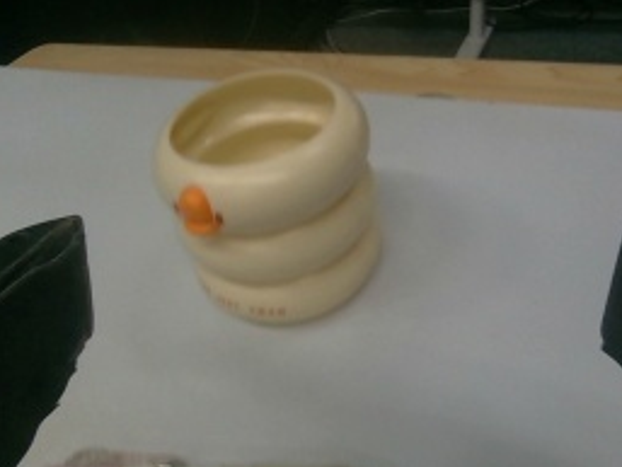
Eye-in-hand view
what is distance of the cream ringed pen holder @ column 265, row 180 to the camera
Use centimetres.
21.2

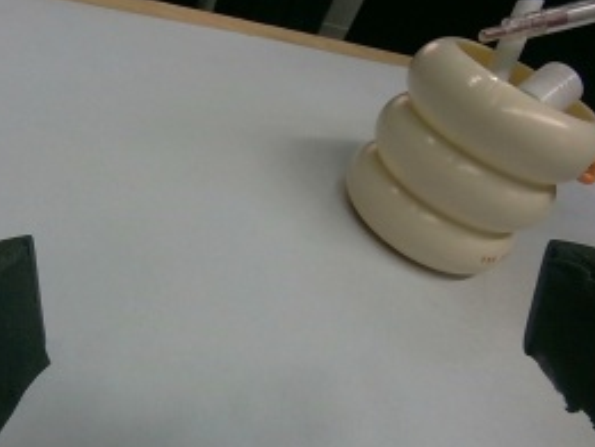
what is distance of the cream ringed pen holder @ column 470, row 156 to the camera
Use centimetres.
23.4

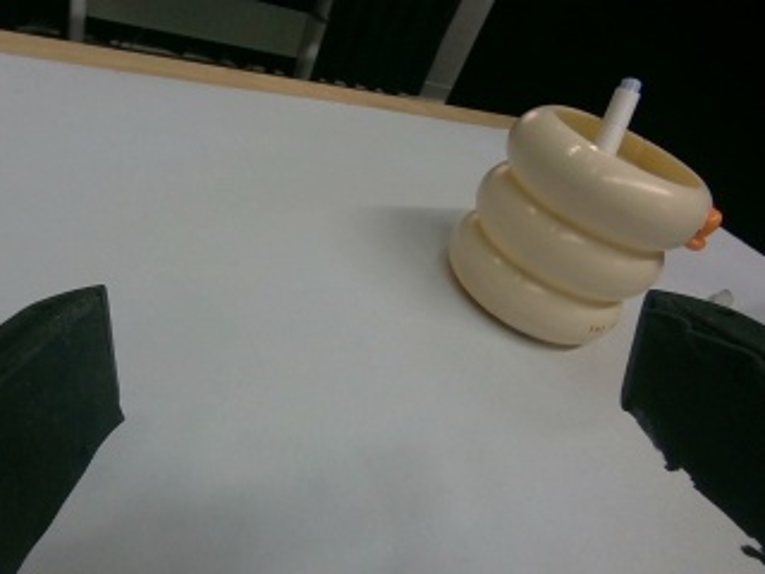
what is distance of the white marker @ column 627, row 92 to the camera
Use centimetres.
26.8

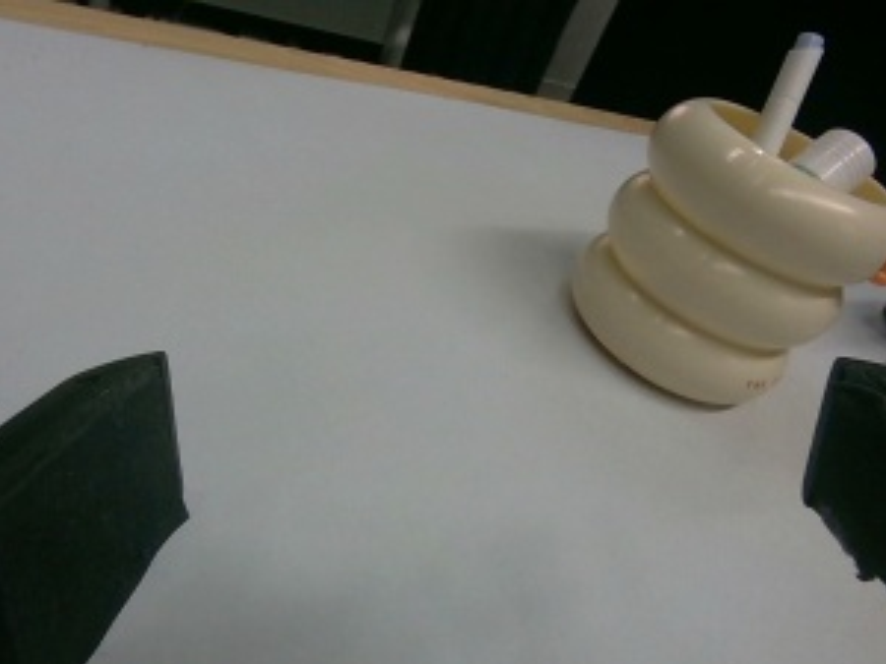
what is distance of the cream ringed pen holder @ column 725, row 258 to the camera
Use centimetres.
23.5

